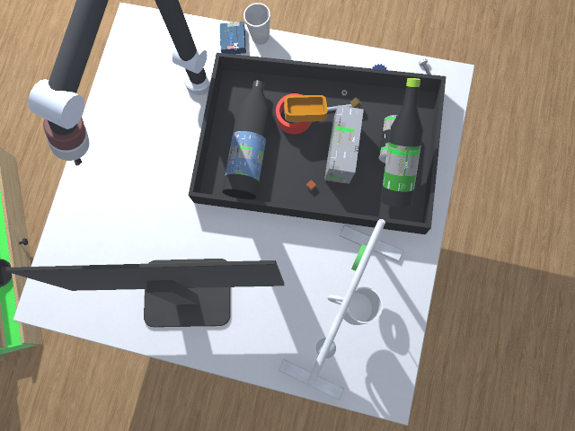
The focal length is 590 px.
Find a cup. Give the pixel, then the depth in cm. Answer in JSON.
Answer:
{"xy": [258, 17], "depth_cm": 160.6}

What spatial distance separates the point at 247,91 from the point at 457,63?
0.57 m

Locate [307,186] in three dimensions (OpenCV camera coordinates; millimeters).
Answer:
(52, -75, 1524)

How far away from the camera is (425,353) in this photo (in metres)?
2.12

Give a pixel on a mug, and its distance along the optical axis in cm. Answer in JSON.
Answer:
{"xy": [361, 306], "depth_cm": 135.6}

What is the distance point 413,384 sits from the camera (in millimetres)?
1413

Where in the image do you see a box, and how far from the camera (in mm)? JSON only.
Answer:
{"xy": [233, 38], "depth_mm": 1621}

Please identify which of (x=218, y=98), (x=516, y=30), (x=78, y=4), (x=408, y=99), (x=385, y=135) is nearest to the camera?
(x=78, y=4)

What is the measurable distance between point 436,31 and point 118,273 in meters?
1.81

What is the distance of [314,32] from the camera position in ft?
8.01

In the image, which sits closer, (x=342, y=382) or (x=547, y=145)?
(x=342, y=382)

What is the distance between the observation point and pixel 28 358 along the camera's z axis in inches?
85.48

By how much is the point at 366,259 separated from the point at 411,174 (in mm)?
285

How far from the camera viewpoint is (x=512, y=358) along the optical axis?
2101 millimetres

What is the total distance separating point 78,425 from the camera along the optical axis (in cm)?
210.6

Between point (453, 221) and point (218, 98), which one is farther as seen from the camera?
point (453, 221)

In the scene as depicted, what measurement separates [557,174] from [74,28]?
6.185 feet

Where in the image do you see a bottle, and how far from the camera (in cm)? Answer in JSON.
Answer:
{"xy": [247, 145], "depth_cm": 148.0}

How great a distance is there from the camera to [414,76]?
152.1cm

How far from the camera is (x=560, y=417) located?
204.9cm

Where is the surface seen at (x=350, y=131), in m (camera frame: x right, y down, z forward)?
(0.156, -0.207, 1.463)
